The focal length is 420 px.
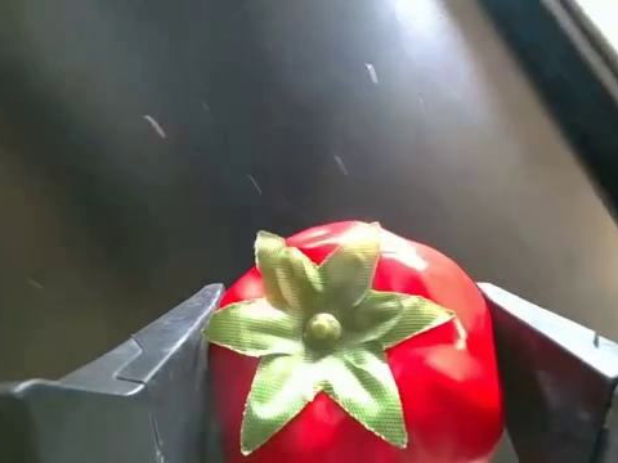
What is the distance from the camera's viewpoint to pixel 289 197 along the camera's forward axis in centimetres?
16.6

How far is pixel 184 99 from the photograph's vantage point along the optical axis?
0.176 metres

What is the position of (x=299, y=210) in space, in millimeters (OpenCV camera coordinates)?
(-4, -8, 164)

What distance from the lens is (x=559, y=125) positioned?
0.655 feet

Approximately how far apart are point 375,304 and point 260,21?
0.544 ft

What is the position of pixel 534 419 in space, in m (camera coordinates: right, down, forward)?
(0.044, 0.037, 0.080)

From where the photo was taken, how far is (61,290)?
0.464 feet

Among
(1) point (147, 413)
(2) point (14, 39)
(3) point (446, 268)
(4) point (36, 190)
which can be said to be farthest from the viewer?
(2) point (14, 39)

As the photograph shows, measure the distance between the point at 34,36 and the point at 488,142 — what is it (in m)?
0.202

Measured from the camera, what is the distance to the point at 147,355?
6.8 cm

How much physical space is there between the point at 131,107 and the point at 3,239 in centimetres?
6.8

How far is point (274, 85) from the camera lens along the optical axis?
0.185m

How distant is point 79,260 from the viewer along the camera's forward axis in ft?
0.479

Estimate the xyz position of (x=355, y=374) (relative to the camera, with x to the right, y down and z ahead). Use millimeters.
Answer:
(9, 26, 75)

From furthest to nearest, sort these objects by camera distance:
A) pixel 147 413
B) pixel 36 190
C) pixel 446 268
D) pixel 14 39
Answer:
pixel 14 39 → pixel 36 190 → pixel 446 268 → pixel 147 413

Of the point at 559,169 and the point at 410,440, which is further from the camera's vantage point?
the point at 559,169

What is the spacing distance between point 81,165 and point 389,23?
0.514 ft

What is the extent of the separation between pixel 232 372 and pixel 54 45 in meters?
0.169

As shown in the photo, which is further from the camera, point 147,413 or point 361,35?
point 361,35

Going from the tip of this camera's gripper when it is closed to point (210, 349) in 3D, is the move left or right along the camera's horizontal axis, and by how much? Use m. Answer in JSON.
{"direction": "left", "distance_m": 0.034}

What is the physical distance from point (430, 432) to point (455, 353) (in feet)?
0.049

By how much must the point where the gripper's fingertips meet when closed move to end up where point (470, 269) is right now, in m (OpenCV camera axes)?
(0.051, -0.004, 0.056)

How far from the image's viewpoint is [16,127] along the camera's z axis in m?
0.161

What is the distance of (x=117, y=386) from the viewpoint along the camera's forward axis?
0.059 meters

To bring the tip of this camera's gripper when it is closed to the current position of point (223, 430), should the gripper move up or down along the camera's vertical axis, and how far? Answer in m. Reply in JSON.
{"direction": "down", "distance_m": 0.019}

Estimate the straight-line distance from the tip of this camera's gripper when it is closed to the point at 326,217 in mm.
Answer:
61

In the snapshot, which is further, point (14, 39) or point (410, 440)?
point (14, 39)
